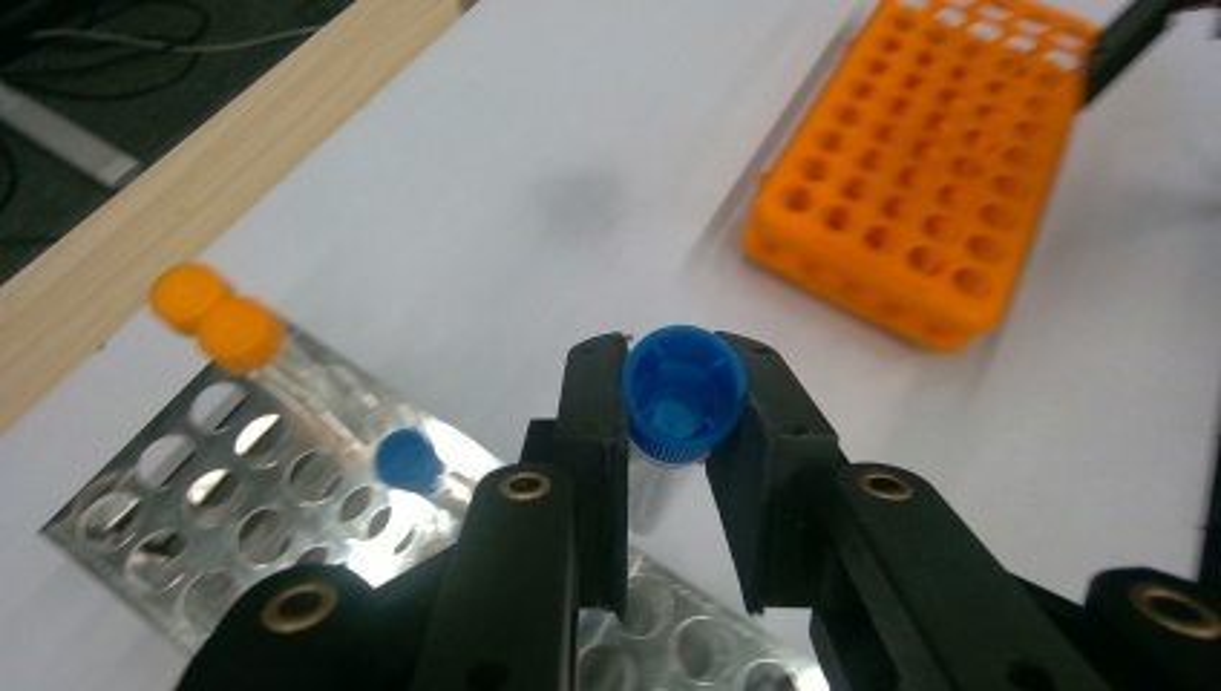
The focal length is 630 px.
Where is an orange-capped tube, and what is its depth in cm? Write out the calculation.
Pixel: (191, 289)
Opposite edges: (163, 318), (212, 270)
Apparent span = √((212 - 163)² + (318 - 270)²) = 69 px
Physical span ≈ 2.0 cm
Distance from the camera = focal length · physical span / apparent span = 630 · 2.0 / 69 = 18.3 cm
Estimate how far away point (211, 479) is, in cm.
21.3
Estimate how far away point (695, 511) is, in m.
0.285
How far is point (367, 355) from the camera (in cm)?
31.4
